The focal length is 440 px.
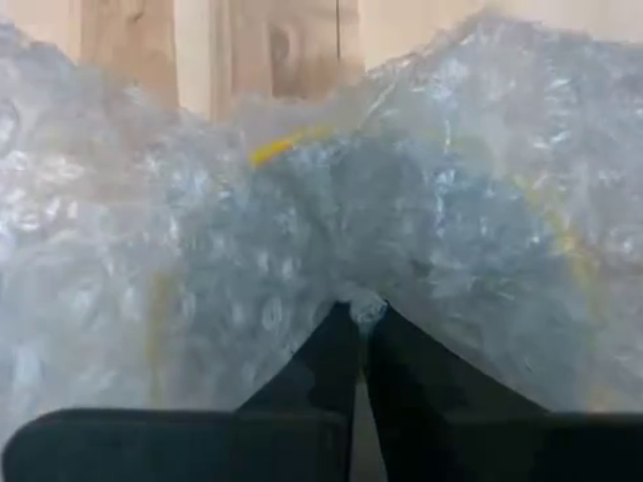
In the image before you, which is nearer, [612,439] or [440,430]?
[612,439]

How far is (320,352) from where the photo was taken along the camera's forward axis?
0.246 feet

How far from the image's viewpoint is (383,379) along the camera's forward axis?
0.273 feet

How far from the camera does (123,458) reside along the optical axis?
3.4 centimetres

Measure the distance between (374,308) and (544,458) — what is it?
62mm

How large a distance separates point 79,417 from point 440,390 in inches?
1.85

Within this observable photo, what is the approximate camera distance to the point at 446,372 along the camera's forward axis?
68 mm

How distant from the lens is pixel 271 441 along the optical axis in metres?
0.034

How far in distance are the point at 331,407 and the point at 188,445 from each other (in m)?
0.027

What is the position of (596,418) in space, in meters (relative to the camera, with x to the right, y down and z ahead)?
(0.022, 0.014, 0.034)

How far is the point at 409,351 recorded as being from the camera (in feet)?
0.251

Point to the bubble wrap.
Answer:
(354, 297)

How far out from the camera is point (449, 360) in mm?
72

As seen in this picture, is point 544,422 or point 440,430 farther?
point 440,430

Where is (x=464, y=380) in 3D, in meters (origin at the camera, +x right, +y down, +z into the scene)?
(0.021, 0.021, 0.065)

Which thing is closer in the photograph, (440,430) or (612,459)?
(612,459)

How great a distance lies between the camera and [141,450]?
3.4 cm
